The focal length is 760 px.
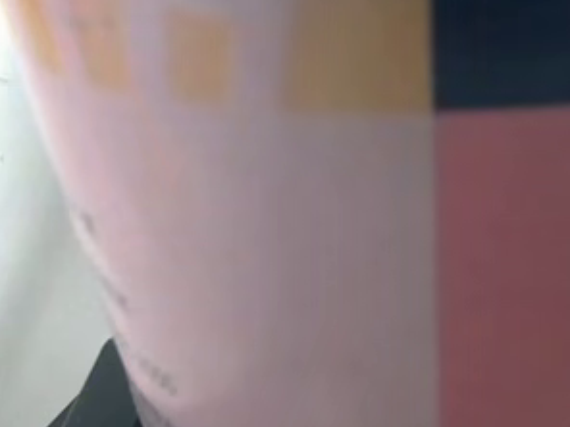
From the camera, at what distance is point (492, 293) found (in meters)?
0.046

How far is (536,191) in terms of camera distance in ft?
0.143

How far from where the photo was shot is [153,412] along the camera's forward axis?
0.058 meters

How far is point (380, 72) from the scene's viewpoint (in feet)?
0.140

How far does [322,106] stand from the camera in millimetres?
44

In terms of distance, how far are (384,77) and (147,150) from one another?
0.018 metres

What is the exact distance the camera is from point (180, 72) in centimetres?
4.8

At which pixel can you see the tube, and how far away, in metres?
[493, 306], 0.047 metres

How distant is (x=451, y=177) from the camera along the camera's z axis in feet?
0.144

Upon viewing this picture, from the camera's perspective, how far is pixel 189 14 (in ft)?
0.151

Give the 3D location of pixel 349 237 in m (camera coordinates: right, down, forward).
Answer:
(0.004, 0.001, 0.047)

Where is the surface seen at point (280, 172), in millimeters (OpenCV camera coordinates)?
(0, -2, 47)
